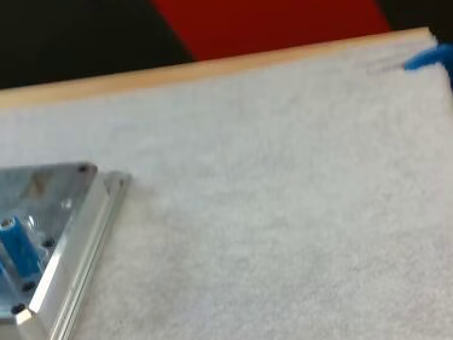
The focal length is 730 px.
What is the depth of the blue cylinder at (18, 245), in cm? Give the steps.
True span: about 4.8 cm
Opposite edges: (4, 219), (33, 274)
Span in the image = sqrt((33 - 4)^2 + (274 - 219)^2) = 62 px
Depth = focal length * true span / span in the image = 730 * 4.8 / 62 = 56.5 cm
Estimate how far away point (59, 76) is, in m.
1.229
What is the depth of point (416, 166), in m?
0.639
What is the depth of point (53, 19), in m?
1.160
